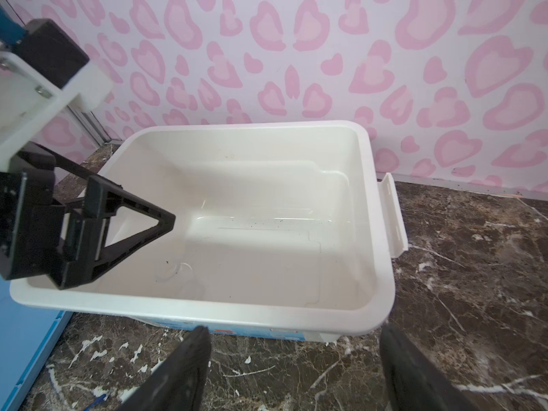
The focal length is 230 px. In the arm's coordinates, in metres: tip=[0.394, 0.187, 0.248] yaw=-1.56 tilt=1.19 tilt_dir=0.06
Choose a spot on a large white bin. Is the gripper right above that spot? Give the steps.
Large white bin: pixel (271, 261)
Spot straight below the gripper: (311, 391)
Error right in the image: about -0.056 m
Error up in the image: about 0.158 m
Image right, in the arm's axes = (cos(yaw), sin(yaw)) = (cos(-1.56), sin(-1.56)) = (0.011, -1.000)
Image up, in the arm's axes = (-sin(yaw), cos(yaw)) = (1.000, 0.011)
Move = error right * image right + error up * image up = -0.056 * (0.011, -1.000) + 0.158 * (1.000, 0.011) = (0.157, 0.058) m
New position = tip + move = (0.394, 0.187) + (0.157, 0.058) = (0.551, 0.245) m
Distance to move = sqrt(0.157^2 + 0.058^2) = 0.167 m
Lined up (within 0.02 m)? 0.167 >= 0.02, so no
